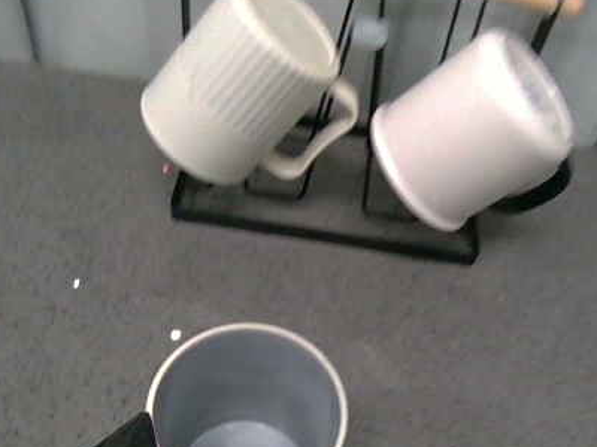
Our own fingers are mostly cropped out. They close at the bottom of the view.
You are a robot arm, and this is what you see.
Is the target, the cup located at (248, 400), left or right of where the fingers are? Left
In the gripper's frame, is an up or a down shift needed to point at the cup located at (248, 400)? Down
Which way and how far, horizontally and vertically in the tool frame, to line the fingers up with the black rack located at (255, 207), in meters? 0.071 m to the left / 0.091 m down
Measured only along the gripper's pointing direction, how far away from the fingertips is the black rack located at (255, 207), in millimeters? ~331 mm
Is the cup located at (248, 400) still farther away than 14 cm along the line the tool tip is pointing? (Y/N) Y
